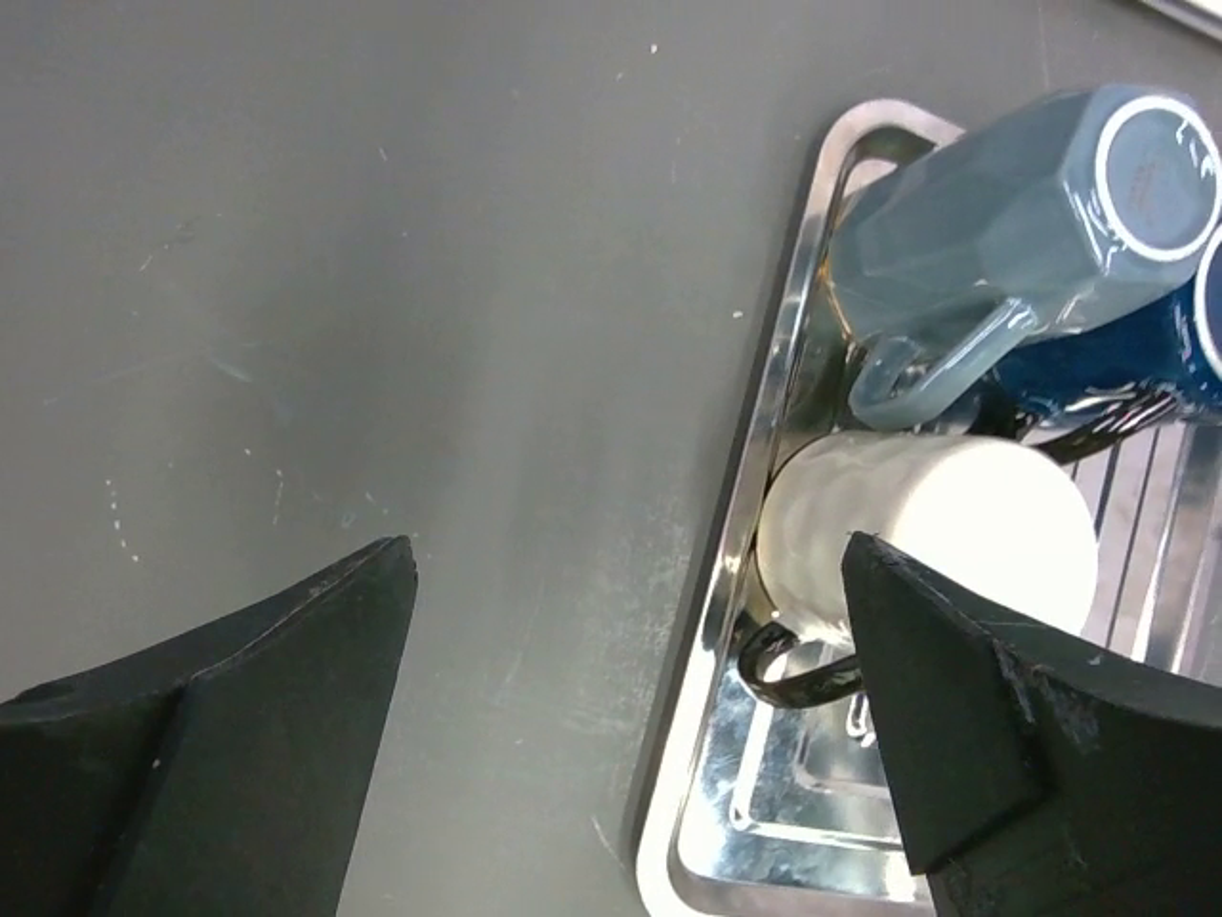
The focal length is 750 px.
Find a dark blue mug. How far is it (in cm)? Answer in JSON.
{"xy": [1148, 367], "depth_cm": 26.8}
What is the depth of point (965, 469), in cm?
22.8
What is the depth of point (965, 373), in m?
0.248
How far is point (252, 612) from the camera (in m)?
0.104
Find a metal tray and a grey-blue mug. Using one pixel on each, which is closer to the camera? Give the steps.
Metal tray: pixel (770, 820), depth ≈ 31.0 cm
Grey-blue mug: pixel (1058, 218), depth ≈ 21.3 cm
Compare the depths: 21.3 < 31.0
Answer: grey-blue mug
